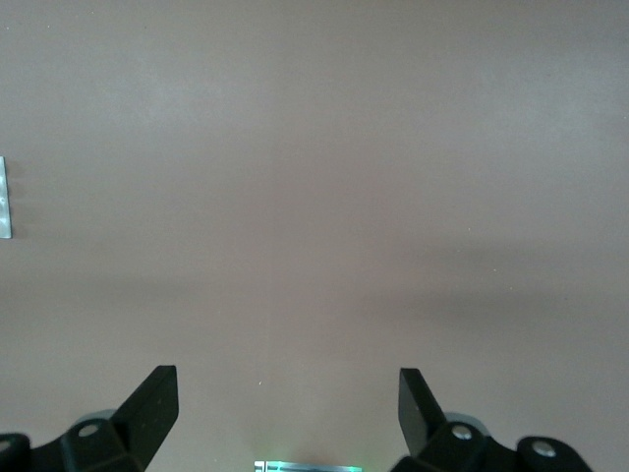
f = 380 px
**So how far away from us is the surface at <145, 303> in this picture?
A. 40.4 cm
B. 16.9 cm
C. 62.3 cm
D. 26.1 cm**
C

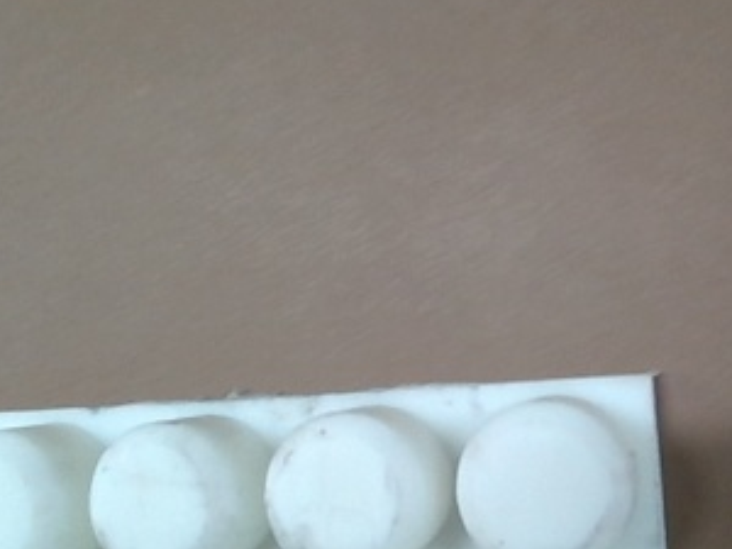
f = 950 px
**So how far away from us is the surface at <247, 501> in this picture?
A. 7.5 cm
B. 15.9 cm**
B

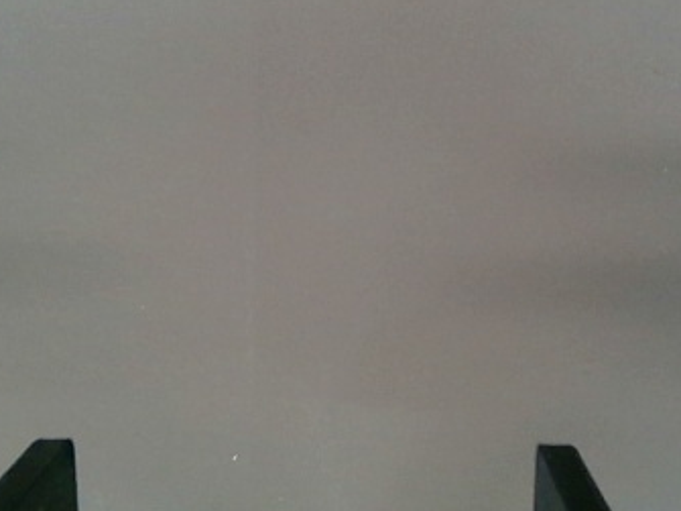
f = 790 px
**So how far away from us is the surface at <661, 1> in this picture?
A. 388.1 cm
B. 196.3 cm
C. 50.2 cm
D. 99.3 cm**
C

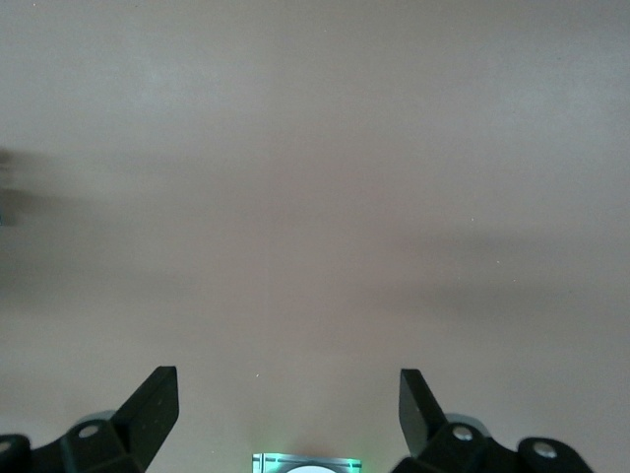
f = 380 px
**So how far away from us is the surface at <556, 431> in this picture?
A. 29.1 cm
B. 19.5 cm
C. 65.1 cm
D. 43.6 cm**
C

